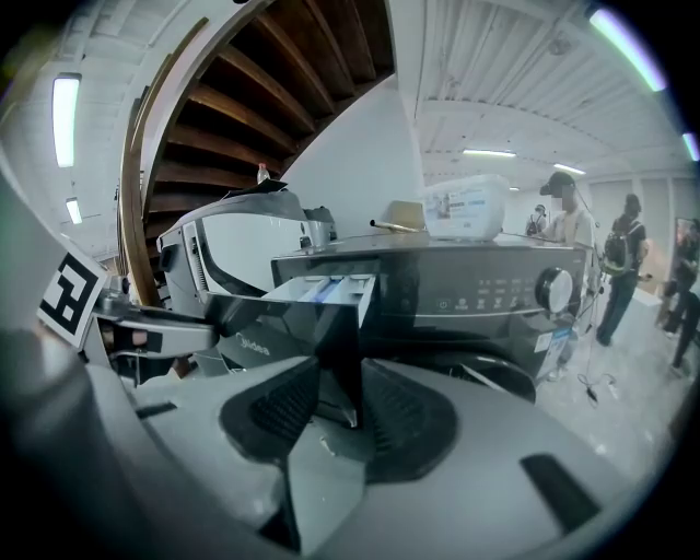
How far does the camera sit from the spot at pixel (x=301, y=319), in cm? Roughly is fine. Around 10 cm.
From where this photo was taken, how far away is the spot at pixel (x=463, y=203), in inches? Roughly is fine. The depth is 9 in.
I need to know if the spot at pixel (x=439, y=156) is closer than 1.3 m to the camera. no
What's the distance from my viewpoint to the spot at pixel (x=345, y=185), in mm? I'd say 1509 mm.
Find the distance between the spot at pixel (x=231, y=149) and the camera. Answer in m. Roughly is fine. 0.93 m from the camera.
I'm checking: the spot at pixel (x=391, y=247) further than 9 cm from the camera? yes
